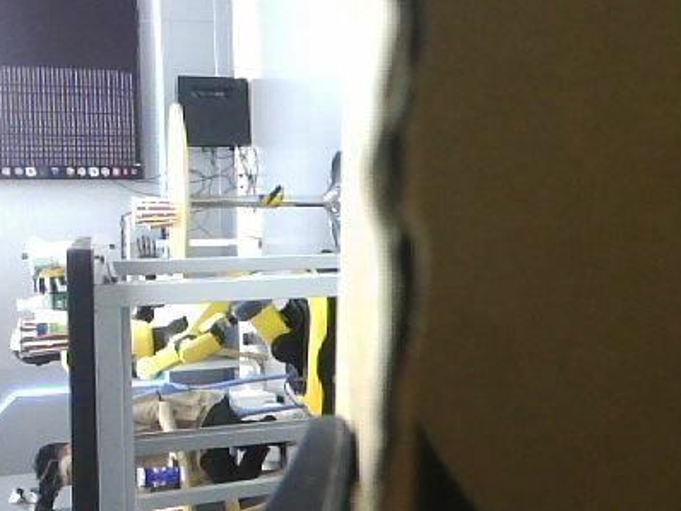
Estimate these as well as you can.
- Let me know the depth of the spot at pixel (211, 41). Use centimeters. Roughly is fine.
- It's about 530 cm away.
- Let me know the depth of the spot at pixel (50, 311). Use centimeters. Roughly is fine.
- It's about 238 cm away.
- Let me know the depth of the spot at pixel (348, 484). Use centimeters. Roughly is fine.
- It's about 10 cm away.
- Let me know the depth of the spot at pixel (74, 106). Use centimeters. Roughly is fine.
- It's about 524 cm away.
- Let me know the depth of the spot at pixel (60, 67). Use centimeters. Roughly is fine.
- It's about 519 cm away.
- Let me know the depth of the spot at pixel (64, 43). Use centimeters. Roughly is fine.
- It's about 518 cm away.
